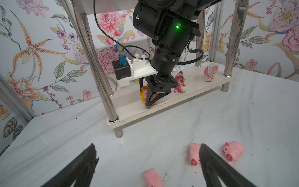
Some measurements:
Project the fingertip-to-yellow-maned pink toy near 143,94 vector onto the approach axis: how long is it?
216mm
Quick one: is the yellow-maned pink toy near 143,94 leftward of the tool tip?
yes
